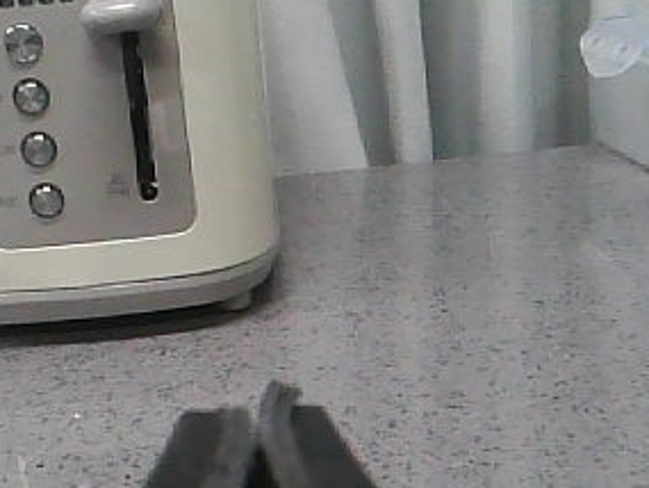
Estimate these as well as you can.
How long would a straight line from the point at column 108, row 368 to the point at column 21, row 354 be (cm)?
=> 4.5
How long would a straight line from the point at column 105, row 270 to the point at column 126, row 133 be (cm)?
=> 5.6
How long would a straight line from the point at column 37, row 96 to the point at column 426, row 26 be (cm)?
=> 35.5
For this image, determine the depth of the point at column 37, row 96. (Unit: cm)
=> 41.7
